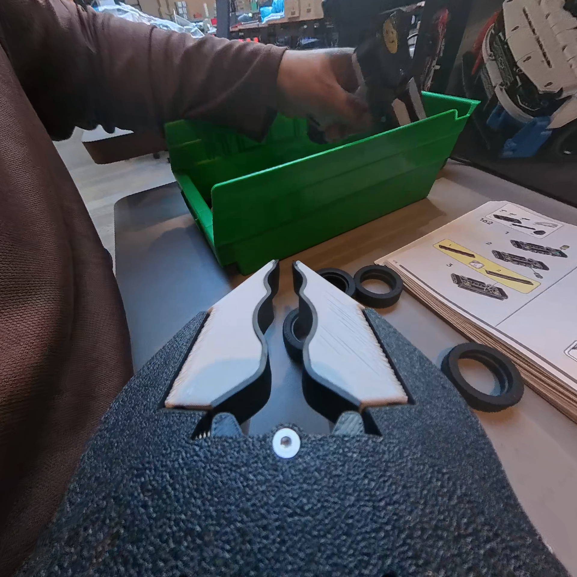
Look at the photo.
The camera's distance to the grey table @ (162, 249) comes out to 300 millimetres.
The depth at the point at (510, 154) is 315 millimetres.
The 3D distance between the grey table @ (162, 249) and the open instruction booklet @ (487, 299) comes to 337 millimetres.
